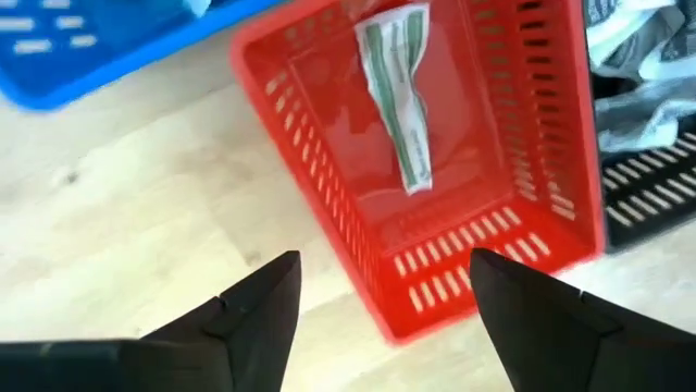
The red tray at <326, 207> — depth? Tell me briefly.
Depth: 0.140m.

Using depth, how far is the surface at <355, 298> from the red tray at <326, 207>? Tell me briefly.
About 0.107m, straight-line.

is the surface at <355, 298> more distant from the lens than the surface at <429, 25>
Yes.

